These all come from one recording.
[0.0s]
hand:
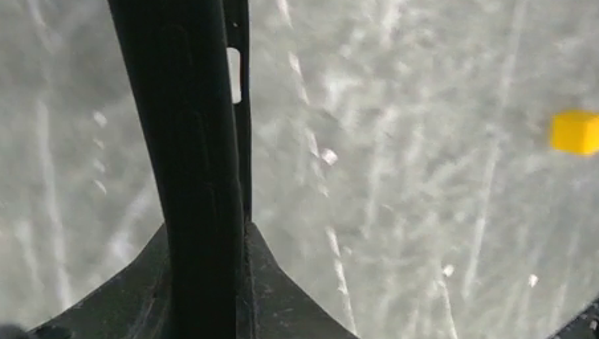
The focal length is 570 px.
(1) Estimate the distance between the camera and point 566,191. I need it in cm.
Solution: 46.3
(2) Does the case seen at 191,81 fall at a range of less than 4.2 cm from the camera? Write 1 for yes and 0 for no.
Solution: 0
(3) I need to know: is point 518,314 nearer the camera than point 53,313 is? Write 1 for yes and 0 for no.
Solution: 0
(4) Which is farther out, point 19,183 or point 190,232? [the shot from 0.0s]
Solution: point 19,183
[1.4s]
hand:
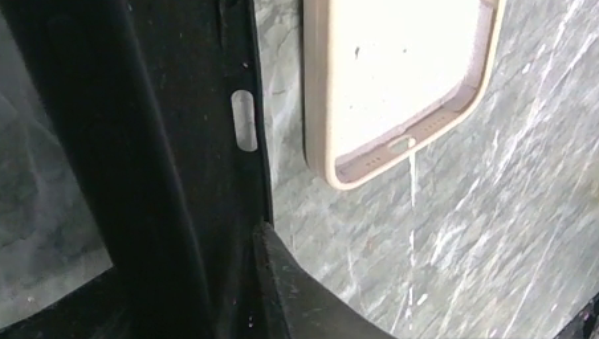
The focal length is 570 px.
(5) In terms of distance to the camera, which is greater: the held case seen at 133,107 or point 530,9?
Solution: point 530,9
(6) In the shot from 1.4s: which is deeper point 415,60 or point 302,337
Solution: point 415,60
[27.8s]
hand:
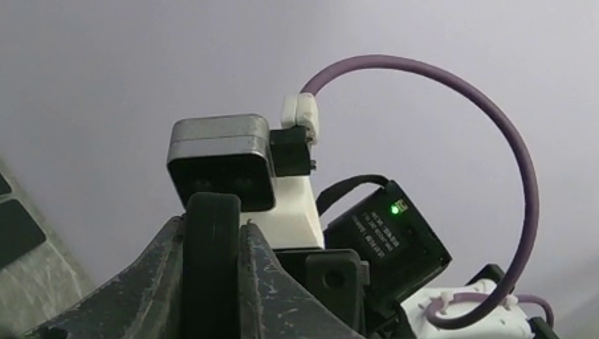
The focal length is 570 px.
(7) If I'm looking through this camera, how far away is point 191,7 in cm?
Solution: 78.5
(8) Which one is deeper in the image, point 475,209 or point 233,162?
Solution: point 475,209
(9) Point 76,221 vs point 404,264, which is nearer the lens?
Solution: point 404,264
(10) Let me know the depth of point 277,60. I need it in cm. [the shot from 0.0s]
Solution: 27.9
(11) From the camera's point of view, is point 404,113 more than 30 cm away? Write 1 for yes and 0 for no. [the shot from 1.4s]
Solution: 0
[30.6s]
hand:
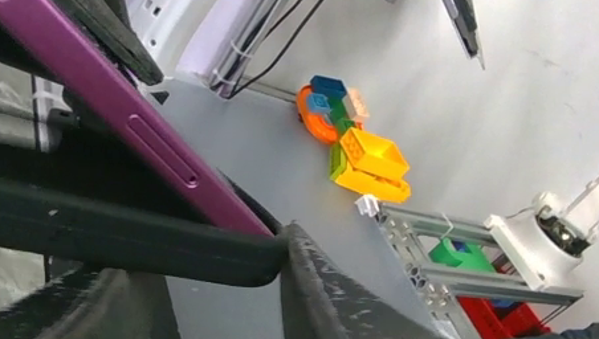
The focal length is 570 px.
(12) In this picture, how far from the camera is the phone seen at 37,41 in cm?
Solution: 9.2
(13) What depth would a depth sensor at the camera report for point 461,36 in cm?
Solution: 69.0
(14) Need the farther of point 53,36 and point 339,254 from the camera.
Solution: point 339,254
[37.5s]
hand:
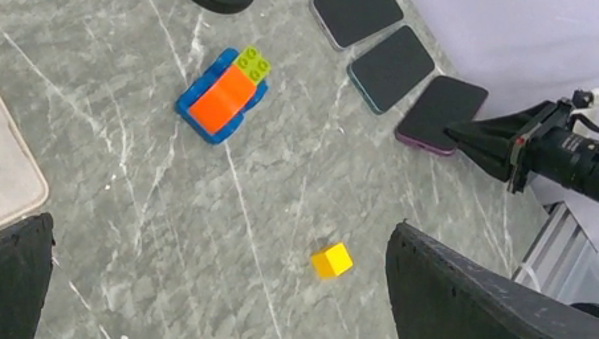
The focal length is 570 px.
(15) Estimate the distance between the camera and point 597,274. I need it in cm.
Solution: 86.0
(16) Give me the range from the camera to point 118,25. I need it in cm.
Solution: 50.6
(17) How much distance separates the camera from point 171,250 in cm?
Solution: 47.3
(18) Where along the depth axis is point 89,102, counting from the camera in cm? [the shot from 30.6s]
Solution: 9.6
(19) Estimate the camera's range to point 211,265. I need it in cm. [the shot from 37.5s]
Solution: 49.2
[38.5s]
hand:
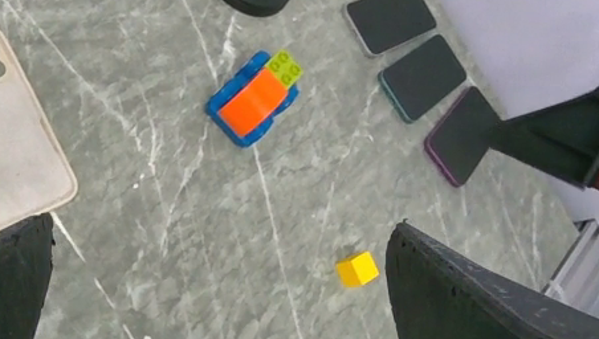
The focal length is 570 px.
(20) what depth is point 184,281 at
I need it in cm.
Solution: 45.8
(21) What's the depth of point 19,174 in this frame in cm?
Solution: 40.0
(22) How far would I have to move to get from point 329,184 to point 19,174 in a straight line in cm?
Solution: 29.5
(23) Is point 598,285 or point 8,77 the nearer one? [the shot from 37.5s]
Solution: point 8,77
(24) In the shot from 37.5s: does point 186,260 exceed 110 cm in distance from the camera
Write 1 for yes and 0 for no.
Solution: 0
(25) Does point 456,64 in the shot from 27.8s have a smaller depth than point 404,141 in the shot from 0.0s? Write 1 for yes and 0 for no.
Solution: 0
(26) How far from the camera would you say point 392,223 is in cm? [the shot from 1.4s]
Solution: 23.6
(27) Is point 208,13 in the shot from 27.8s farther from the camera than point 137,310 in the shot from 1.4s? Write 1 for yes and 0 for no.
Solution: 1
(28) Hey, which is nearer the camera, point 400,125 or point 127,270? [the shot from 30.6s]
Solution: point 127,270
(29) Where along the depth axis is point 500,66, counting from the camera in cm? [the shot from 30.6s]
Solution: 148.8
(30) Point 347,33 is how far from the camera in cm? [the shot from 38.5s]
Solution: 66.6
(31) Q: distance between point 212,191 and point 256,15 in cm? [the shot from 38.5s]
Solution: 20.2
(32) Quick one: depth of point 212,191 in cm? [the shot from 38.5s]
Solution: 49.8
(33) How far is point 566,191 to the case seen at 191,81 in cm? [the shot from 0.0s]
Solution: 45.4
